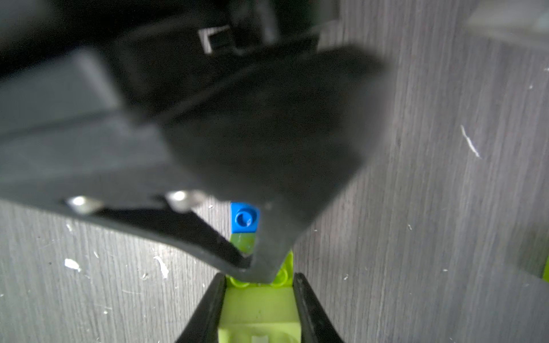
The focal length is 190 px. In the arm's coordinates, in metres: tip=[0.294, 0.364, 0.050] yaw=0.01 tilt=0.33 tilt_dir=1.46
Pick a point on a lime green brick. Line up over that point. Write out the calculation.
Lime green brick: pixel (260, 316)
Spot straight below the gripper: (266, 282)
Error right in the image ≈ -0.003 m
Error up in the image ≈ 0.001 m
Image right, in the arm's axes = (cos(yaw), sin(yaw)) = (cos(0.01), sin(0.01)) = (1.000, 0.010)
Image up, in the arm's axes = (-sin(yaw), cos(yaw)) = (-0.010, 1.000)
Move = error right × image right + error up × image up = -0.003 × (1.000, 0.010) + 0.001 × (-0.010, 1.000) = (-0.003, 0.001) m
Target = tip + move = (0.294, 0.364) + (-0.003, 0.001) = (0.291, 0.365) m
Distance to move = √((-0.003)² + 0.001²) = 0.003 m
Lined up before the move (within 0.02 m)? 0.003 < 0.02, so yes
